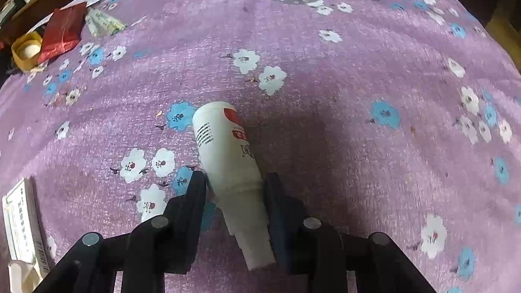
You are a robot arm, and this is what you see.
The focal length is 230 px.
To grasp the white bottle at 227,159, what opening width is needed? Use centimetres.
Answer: 2.5 cm
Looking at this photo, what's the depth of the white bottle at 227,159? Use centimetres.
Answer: 11.9 cm
